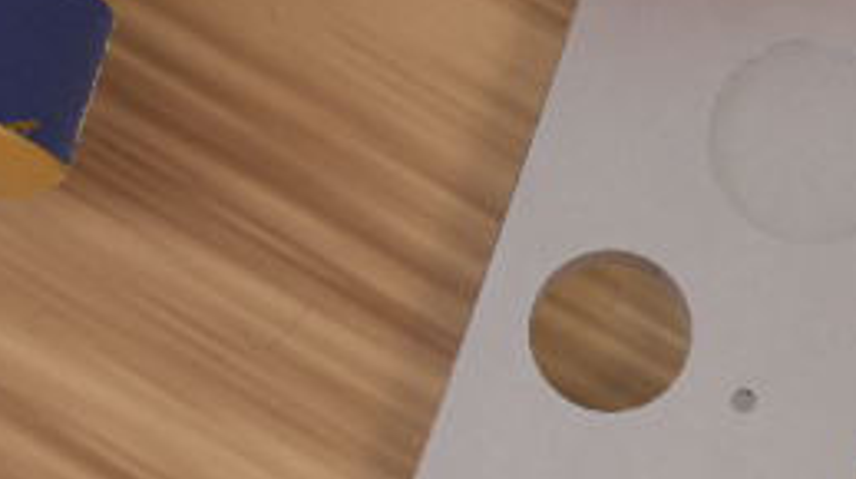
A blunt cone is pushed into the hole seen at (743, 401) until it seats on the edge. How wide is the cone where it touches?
~0.4 centimeters

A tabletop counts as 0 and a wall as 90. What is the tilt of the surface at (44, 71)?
~70°

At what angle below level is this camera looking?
~80°

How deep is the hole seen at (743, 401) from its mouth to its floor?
~0.4 centimeters

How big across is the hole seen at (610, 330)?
~2.6 centimeters

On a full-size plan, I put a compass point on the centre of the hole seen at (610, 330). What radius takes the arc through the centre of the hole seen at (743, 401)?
~2.4 centimeters

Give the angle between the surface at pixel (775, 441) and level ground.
~0°

